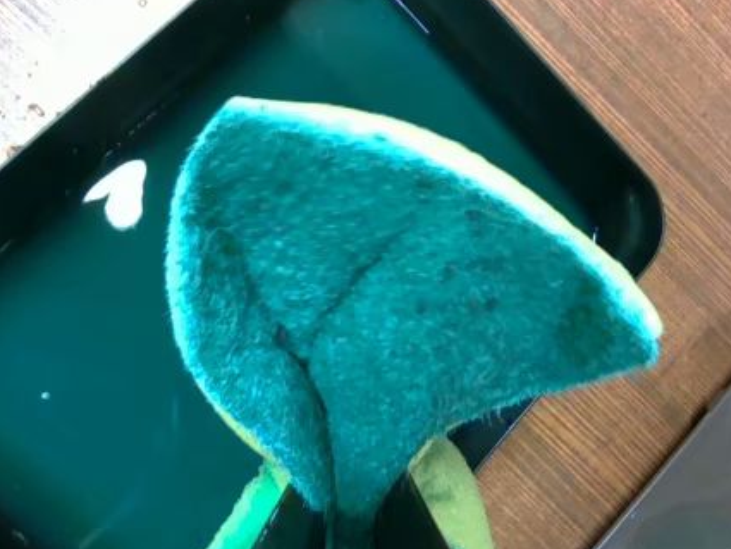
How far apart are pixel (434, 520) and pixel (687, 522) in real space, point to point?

About 25.2 centimetres.

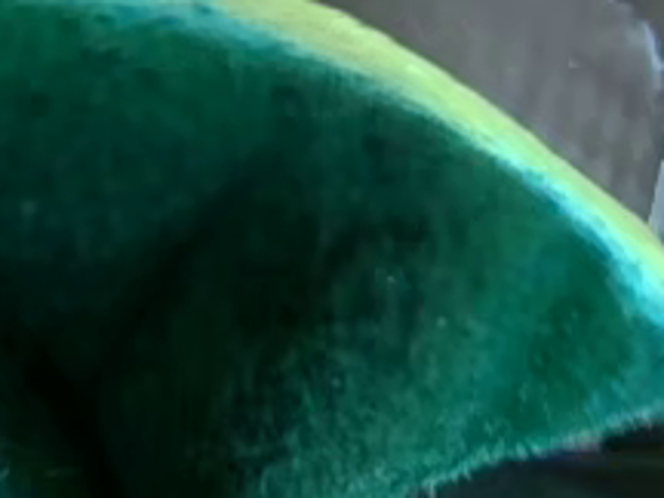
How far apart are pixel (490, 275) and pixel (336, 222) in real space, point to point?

About 1.2 centimetres.

